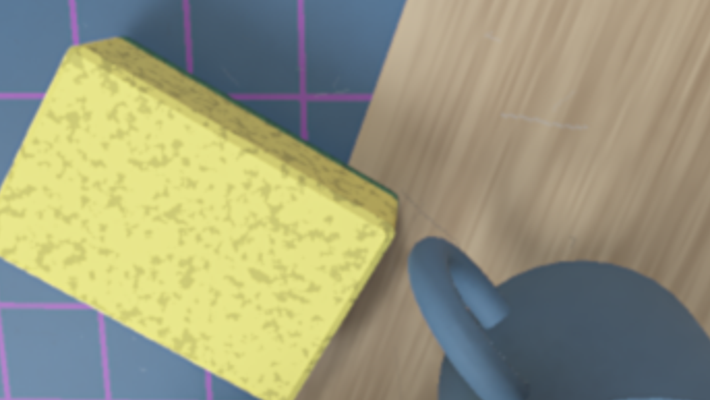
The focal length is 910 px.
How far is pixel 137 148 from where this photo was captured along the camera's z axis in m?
0.237

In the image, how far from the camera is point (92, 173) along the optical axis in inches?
9.44

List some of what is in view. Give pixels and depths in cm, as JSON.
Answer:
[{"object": "sponge", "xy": [189, 216], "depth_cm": 24.1}]

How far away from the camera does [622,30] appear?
0.846 feet

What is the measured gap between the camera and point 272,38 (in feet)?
0.877

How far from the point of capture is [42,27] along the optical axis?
0.272 metres

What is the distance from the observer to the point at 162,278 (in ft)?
0.805

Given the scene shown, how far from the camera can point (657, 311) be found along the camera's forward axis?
0.781 feet

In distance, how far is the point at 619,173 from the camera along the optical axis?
0.878 feet
